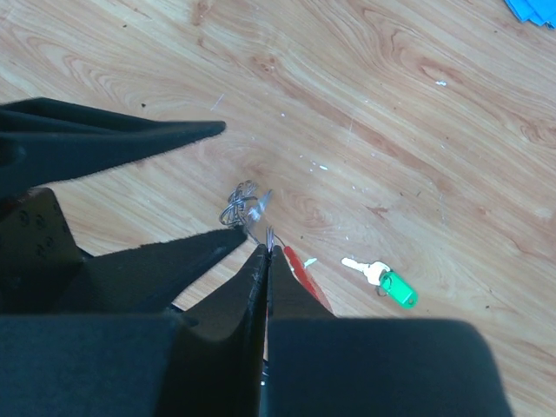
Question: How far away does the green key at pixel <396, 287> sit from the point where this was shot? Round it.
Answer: About 40 centimeters from the camera.

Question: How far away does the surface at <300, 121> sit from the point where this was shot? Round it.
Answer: About 40 centimeters from the camera.

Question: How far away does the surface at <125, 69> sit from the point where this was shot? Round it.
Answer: About 40 centimeters from the camera.

